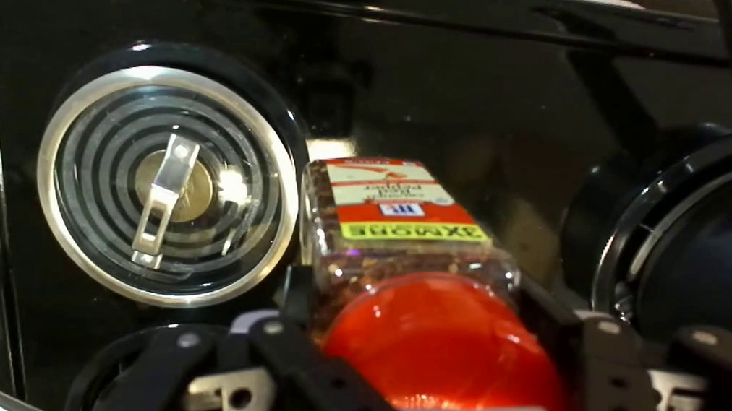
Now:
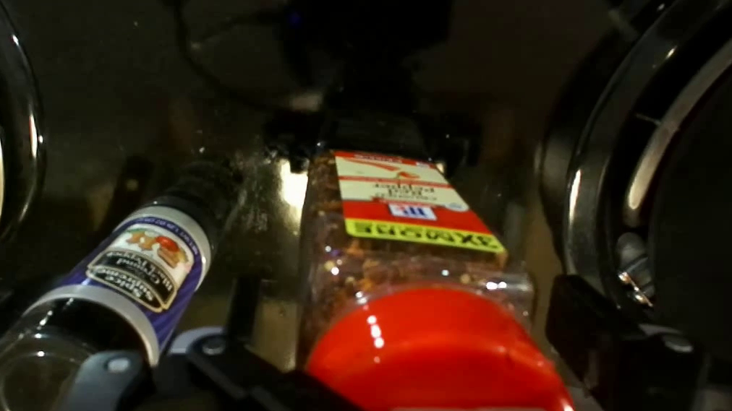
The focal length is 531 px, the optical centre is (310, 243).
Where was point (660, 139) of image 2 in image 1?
[652, 239]
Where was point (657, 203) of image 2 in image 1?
[645, 273]
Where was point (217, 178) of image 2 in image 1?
hidden
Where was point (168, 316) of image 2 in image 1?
hidden
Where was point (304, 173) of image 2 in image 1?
hidden
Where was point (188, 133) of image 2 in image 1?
hidden
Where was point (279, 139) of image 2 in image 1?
hidden
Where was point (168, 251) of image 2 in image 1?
hidden
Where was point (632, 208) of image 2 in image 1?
[632, 273]
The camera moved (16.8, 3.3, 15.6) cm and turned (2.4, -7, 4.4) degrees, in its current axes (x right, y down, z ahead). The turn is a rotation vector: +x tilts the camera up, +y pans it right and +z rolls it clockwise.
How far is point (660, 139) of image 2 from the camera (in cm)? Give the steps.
In image 1: (652, 239)
Lens distortion: small
Without the rotation = (652, 239) rotated by (-2.4, 7, -4.4) degrees = (751, 231)
Shift in y = 231 - 139 = 92 px
Pixels from centre = 231 - 243 = -12 px
Depth = (focal length * move down - pixels from centre * move ahead) / shift = (531 * 3.3 - (-12) * 15.6) / 92 = (1752.3 - (-187.2)) / 92 = 1939.5 / 92 = 21.1 cm
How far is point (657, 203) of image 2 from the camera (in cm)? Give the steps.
In image 1: (645, 273)
Lens distortion: small
Without the rotation = (645, 273) rotated by (-2.4, 7, -4.4) degrees = (747, 268)
Shift in x = 747 - 657 = 90 px
Pixels from centre = 747 - 310 = 437 px
Depth = (focal length * move right - pixels from centre * move ahead) / shift = (531 * 16.8 - 437 * 15.6) / 90 = (8920.8 - 6817.2) / 90 = 2103.6 / 90 = 23.4 cm
